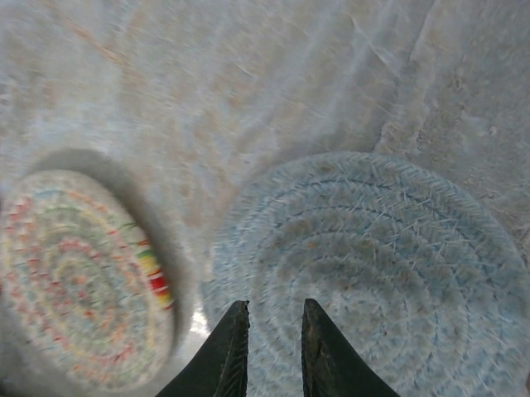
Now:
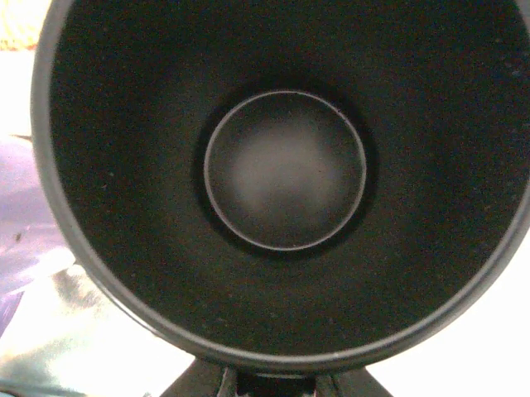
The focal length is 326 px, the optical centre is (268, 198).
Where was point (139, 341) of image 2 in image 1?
out of view
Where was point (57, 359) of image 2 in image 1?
out of view
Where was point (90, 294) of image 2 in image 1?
out of view
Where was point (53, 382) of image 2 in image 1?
out of view
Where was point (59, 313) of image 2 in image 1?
out of view
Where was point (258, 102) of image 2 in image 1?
out of view
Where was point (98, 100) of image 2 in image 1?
moved
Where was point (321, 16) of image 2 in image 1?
out of view
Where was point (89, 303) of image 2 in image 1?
out of view
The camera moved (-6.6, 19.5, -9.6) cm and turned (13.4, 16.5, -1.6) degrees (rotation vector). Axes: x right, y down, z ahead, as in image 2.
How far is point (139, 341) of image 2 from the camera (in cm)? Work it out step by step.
In image 1: out of view, so can't triangulate
Depth by eye ≈ 20.4 cm
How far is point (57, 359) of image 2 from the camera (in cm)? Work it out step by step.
In image 1: out of view, so can't triangulate
Depth by eye ≈ 20.7 cm
